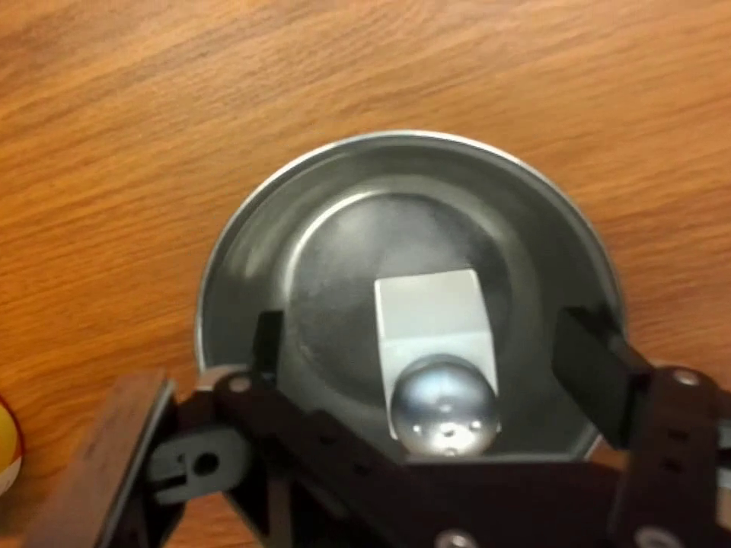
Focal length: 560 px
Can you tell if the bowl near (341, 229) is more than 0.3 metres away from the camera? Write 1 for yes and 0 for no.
0
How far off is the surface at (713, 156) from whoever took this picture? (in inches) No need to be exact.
Roughly 7 inches
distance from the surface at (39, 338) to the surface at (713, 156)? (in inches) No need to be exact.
Roughly 10 inches
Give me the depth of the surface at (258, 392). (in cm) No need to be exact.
Roughly 11 centimetres
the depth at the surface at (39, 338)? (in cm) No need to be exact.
Roughly 22 centimetres
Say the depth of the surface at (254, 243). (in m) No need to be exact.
Roughly 0.19 metres
